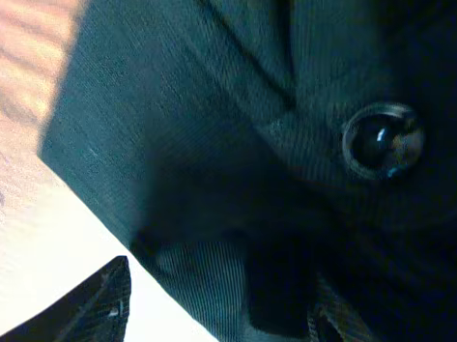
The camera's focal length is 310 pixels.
Depth to the shiny button, please. Report lengths in inches. Use a full sentence.
Seen from the camera, the shiny button lies at a depth of 3.8 inches.

How far apart, point to point, are the shiny button at column 384, row 130 and the garment at column 218, row 82? Report lengths in inches. Use a full sentence.
Going straight from the shiny button at column 384, row 130 to the garment at column 218, row 82 covers 2.1 inches.

Depth reading at the garment at column 218, row 82? Report lengths in inches. Use a full sentence.
The garment at column 218, row 82 has a depth from the camera of 4.1 inches.

Would you mind estimating how wide the shiny button is? Report lengths in inches. Tell me briefly.
Measured across, the shiny button comes to 0.9 inches.

